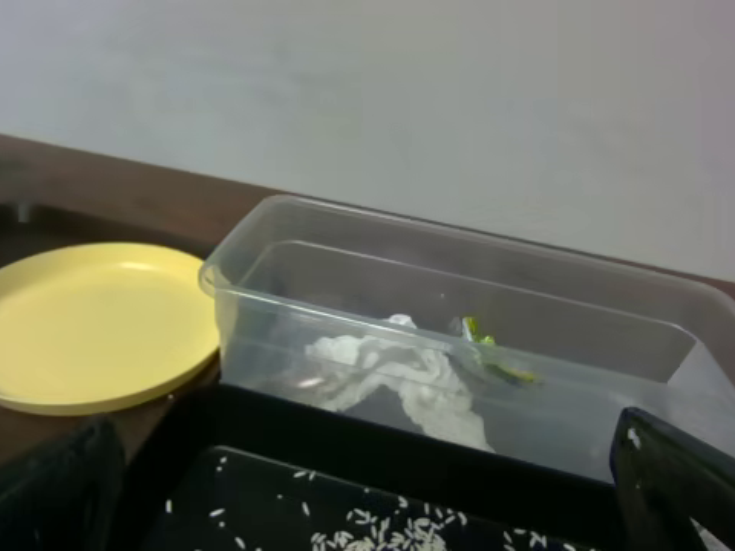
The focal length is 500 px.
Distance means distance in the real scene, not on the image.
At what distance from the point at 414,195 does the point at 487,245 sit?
0.269m

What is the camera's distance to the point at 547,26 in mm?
493

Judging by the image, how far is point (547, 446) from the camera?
0.854ft

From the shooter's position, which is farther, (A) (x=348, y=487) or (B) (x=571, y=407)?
(A) (x=348, y=487)

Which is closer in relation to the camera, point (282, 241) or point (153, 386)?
point (153, 386)

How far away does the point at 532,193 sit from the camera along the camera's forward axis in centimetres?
57.6

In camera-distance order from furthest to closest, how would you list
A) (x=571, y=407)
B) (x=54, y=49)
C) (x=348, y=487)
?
(x=54, y=49) → (x=348, y=487) → (x=571, y=407)

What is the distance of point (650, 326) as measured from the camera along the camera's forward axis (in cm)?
35.0

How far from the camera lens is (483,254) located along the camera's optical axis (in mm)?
348

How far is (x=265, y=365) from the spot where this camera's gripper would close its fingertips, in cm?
18.5

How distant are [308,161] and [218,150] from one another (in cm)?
11.8

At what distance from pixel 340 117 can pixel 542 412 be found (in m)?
0.424

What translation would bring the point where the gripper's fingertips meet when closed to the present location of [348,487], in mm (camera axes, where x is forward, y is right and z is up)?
(178, -8, -82)

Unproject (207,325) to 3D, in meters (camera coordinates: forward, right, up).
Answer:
(0.365, -0.119, -0.037)

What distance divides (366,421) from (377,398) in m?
0.013

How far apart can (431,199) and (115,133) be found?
0.414 meters

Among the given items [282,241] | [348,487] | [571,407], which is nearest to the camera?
[571,407]

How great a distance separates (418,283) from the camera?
1.189ft

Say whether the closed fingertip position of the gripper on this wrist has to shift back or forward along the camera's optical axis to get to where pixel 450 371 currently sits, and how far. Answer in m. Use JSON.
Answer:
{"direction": "forward", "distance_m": 0.160}

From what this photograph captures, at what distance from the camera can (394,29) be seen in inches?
20.38

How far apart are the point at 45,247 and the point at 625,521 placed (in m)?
0.478

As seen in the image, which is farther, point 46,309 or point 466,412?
point 46,309

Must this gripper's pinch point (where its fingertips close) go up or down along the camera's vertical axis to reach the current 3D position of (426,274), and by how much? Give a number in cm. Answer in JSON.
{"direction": "up", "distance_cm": 3.5}

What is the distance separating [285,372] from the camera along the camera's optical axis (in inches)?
10.70

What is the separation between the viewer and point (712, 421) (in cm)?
24.0

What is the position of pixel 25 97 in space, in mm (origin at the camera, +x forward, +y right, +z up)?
(629, -445, 232)

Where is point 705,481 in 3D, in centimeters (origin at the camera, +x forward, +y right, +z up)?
(7.0, 4.7, -2.9)
